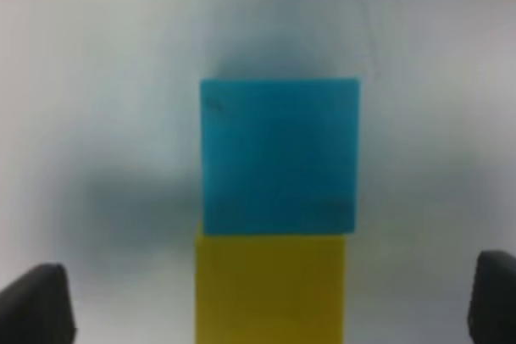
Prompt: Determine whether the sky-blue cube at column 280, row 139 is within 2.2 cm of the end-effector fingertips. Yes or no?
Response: no

